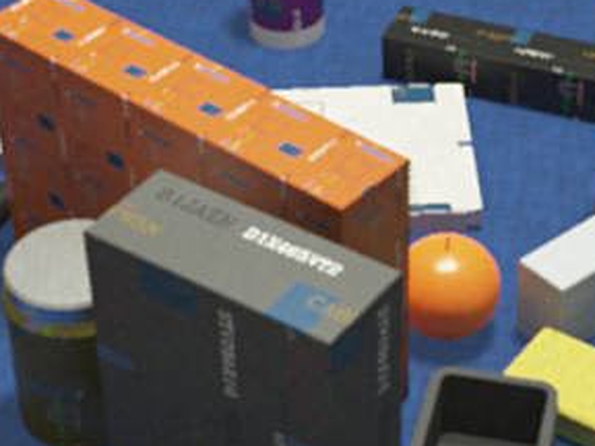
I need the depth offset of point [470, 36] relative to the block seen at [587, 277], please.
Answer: About 24.0 centimeters.
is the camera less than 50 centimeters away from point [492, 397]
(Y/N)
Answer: N.
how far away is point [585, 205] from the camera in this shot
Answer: About 125.8 centimeters.
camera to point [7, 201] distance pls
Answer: About 124.7 centimeters.
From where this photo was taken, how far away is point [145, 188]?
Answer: About 93.4 centimeters.
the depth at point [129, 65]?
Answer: About 108.1 centimeters.
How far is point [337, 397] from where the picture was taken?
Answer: About 86.7 centimeters.
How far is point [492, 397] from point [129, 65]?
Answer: About 29.0 centimeters.
